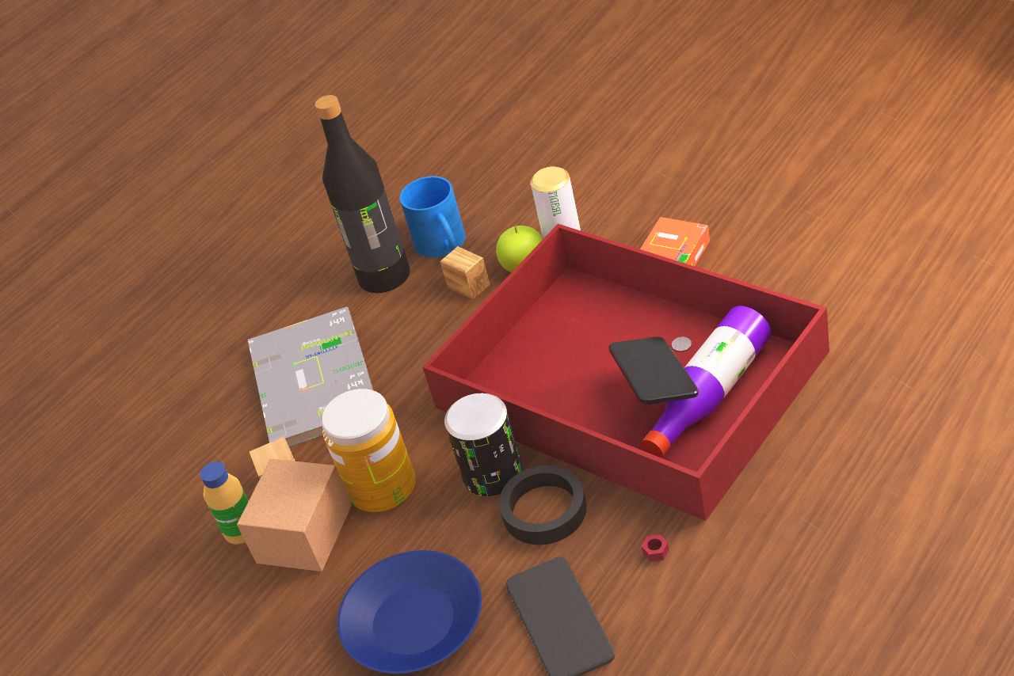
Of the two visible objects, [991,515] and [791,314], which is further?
[791,314]

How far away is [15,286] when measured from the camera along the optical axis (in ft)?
7.341

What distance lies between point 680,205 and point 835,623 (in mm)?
734

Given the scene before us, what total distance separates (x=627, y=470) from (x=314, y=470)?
1.211 ft

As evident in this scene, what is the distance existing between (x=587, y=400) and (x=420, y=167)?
0.598 meters

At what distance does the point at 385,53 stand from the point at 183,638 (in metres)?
1.193

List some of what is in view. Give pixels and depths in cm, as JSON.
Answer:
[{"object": "can", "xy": [483, 443], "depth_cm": 168.0}, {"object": "phone", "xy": [653, 370], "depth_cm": 174.4}]

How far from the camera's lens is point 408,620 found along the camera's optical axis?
1.636 meters

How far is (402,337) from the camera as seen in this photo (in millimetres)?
1984

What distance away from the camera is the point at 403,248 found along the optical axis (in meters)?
2.061

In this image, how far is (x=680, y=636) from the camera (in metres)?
1.557

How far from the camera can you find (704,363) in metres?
1.751

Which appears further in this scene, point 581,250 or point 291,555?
point 581,250

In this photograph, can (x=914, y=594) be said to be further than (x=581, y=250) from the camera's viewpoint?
No

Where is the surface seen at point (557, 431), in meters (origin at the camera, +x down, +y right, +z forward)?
(0.110, 0.059, 1.728)

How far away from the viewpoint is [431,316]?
78.90 inches

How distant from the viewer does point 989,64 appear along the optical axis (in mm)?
2169

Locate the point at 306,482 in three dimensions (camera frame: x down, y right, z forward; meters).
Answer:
(0.170, -0.235, 1.719)
